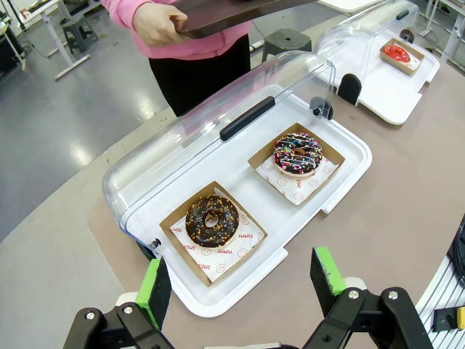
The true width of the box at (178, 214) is 137 mm.
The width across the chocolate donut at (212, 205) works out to 90 mm.
